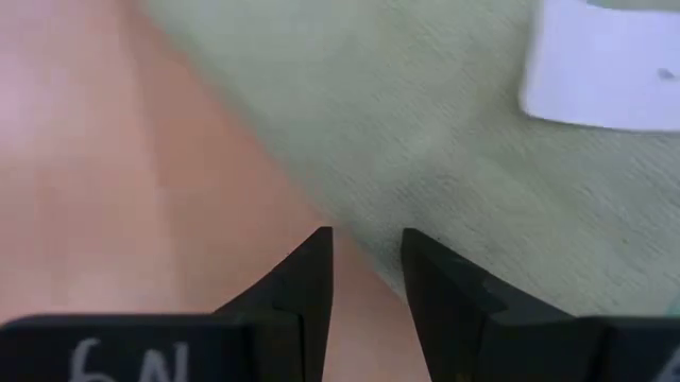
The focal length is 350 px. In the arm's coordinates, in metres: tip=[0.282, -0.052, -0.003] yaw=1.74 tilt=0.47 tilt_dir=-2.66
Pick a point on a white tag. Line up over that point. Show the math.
White tag: pixel (606, 64)
Where the gripper would land: (374, 249)
Offset right in the image ≈ 0.073 m
Offset up in the image ≈ 0.059 m
Image right, in the arm's axes = (cos(yaw), sin(yaw)) = (cos(1.74), sin(1.74)) = (-0.168, 0.986)
Image up, in the arm's axes = (-sin(yaw), cos(yaw)) = (-0.986, -0.168)
Move = offset right × image right + offset up × image up = 0.073 × (-0.168, 0.986) + 0.059 × (-0.986, -0.168) = (-0.070, 0.062) m
Goal = tip + move = (0.282, -0.052) + (-0.070, 0.062) = (0.212, 0.010) m
Distance to move = √((-0.070)² + 0.062²) = 0.094 m
Lined up before moving (within 0.02 m)? 0.094 ≥ 0.02, so no
